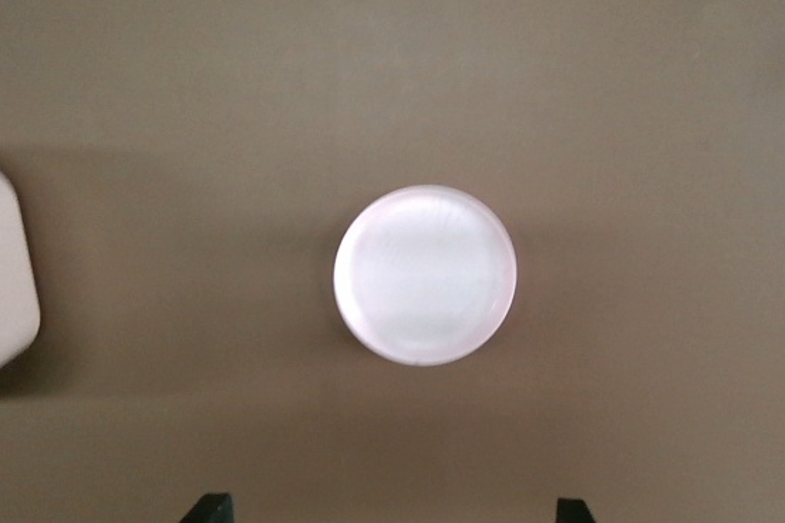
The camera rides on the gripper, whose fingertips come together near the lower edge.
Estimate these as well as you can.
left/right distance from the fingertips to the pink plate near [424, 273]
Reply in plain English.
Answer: To line the gripper up with the pink plate near [424, 273], it needs to move 0.3 cm right.
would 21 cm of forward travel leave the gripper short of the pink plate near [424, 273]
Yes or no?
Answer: yes
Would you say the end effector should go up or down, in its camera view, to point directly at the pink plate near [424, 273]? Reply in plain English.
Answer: To aim directly at the pink plate near [424, 273], the end effector must shift, in its own camera frame, up.
